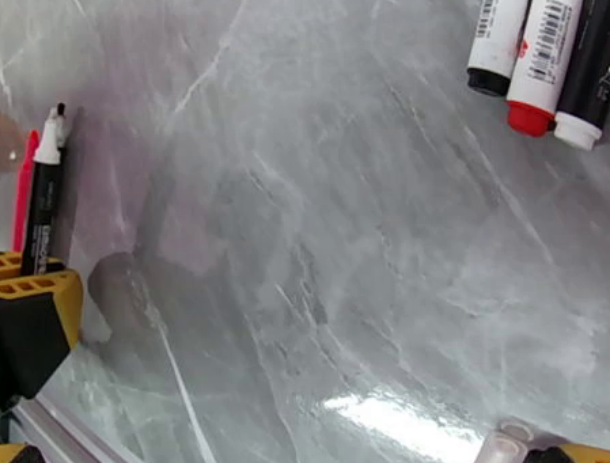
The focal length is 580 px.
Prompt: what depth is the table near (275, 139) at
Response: 23.0 centimeters

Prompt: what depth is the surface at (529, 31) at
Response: 15.5 centimeters

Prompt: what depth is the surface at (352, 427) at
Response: 20.7 centimeters

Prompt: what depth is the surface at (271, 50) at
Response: 23.2 centimeters

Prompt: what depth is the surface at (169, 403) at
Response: 26.7 centimeters

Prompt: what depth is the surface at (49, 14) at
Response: 34.9 centimeters

